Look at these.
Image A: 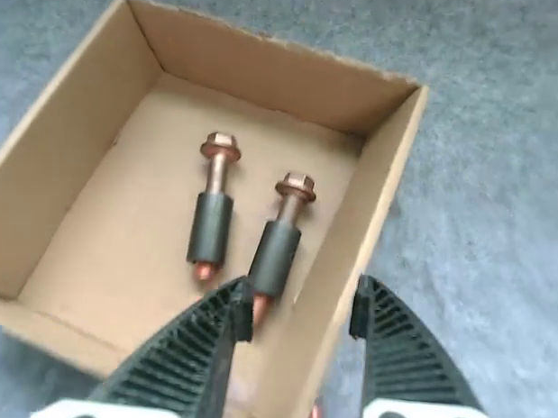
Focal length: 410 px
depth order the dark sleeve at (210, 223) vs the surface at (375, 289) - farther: the dark sleeve at (210, 223)
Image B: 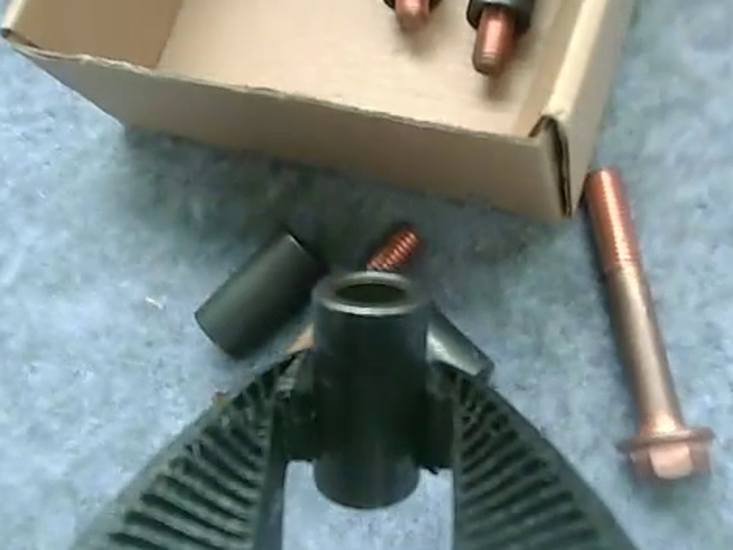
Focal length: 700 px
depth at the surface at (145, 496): 90 millimetres
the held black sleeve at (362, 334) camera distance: 106 millimetres
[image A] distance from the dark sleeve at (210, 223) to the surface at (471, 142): 145 millimetres
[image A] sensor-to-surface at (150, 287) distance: 196 millimetres
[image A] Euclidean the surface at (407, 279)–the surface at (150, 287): 123 millimetres
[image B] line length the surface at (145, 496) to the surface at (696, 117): 157 millimetres
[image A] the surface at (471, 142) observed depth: 218 millimetres
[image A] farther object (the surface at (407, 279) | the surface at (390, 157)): the surface at (407, 279)
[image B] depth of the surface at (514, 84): 192 millimetres
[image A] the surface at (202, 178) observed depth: 216 millimetres
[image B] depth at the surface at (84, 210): 233 millimetres
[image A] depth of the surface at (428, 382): 81 millimetres
